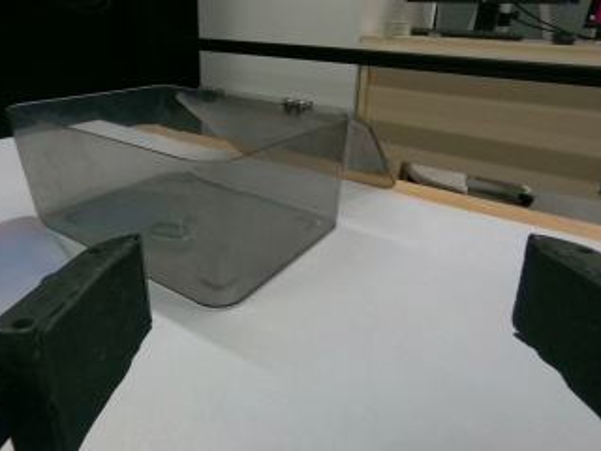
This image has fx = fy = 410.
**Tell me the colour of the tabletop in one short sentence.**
The tabletop is white.

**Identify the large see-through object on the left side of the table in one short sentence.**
It is a plastic box with its hinged lid open.

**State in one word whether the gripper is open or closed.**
Open.

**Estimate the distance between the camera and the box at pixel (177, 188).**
8.8 inches.

